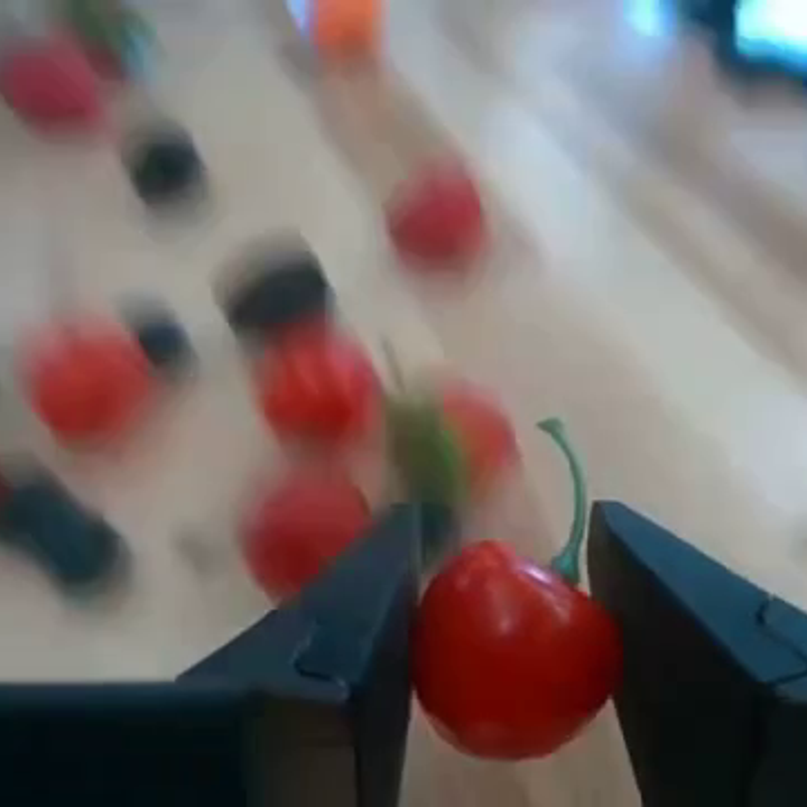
Prompt: The glossy red cherry tomato at (x=317, y=382) sideways from the fingers: how far? In mm, please.
Response: left by 36 mm

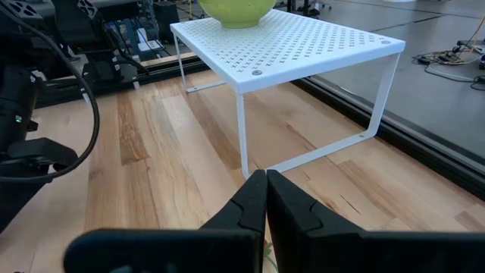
Prompt: The white perforated rack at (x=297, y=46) sideways from the fingers: how far? In mm, please.
Response: right by 55 mm

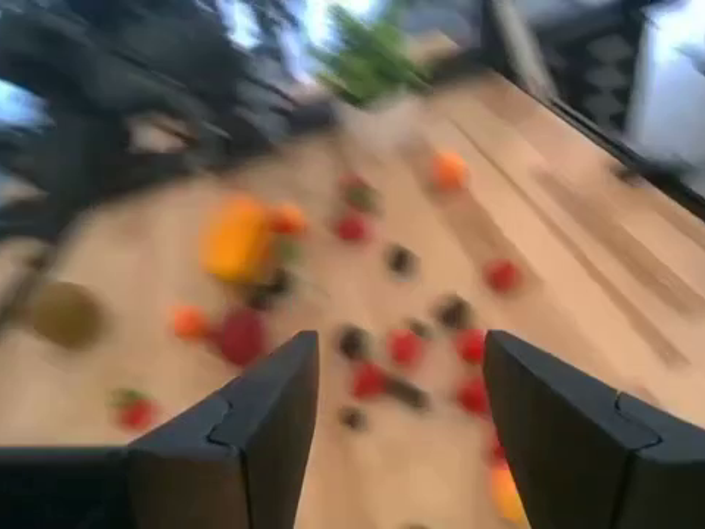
Prompt: The red strawberry at (x=472, y=337) sideways from the fingers: how far? In mm, please.
Response: right by 63 mm

